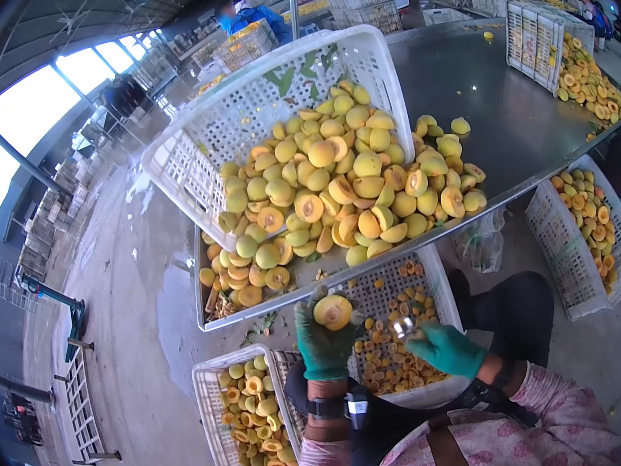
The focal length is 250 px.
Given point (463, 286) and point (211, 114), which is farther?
point (463, 286)

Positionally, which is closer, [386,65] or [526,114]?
[386,65]

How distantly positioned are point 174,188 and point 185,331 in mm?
1025

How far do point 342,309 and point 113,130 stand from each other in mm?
11533

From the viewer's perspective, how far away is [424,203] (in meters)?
0.494

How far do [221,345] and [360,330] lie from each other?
0.658 meters

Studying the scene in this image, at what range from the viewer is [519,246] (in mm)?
765

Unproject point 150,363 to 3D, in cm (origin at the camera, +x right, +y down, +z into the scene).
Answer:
(-105.0, 83.6, 121.4)

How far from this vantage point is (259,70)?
1.150ft

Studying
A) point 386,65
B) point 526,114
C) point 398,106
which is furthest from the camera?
point 526,114

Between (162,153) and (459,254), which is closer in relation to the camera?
(162,153)

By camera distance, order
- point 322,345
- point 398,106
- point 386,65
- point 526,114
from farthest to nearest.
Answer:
point 526,114 → point 398,106 → point 386,65 → point 322,345

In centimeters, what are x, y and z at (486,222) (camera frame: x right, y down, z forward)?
(66.5, -4.4, 77.2)

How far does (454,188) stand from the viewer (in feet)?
1.464

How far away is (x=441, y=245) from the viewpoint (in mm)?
824

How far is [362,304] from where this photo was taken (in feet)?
2.956

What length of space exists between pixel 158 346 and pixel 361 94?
1634mm

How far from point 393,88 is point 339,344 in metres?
0.490

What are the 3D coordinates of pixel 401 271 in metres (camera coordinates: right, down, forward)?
(0.338, 0.143, 0.882)

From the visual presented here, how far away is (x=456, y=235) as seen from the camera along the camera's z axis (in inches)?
31.95

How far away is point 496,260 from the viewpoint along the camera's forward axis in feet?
2.573

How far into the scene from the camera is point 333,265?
0.586 metres

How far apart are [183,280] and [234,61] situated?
4.634ft
